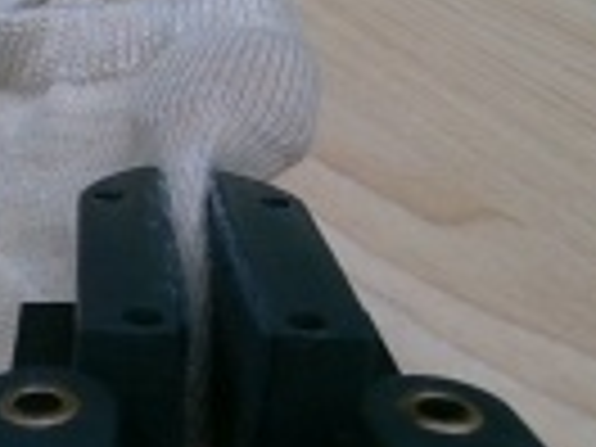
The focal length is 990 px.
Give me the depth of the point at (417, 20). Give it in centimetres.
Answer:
24.7
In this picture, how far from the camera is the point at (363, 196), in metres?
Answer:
0.209
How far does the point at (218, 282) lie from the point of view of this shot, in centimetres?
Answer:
9.0
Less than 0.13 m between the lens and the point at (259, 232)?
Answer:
Yes
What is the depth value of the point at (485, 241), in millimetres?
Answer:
208
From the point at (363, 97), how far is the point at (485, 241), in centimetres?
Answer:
4.3
